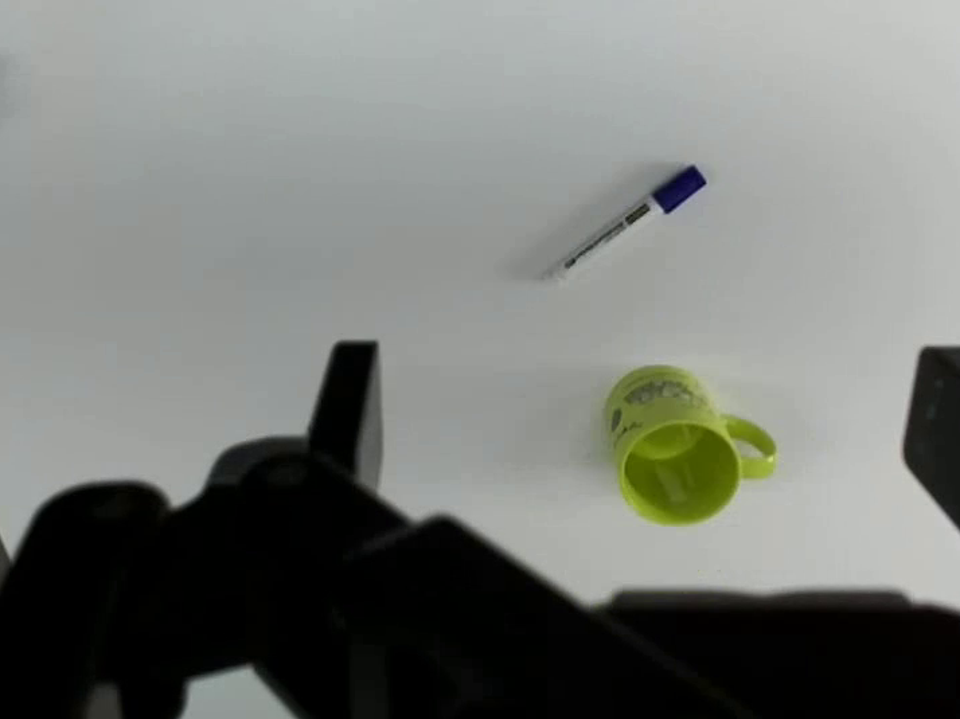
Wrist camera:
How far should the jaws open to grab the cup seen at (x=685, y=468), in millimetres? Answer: 112 mm
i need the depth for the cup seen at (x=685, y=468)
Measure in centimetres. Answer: 73 cm
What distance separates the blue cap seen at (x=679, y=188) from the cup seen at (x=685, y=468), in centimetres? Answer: 21 cm
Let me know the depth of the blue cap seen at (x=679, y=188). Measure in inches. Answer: 28 in
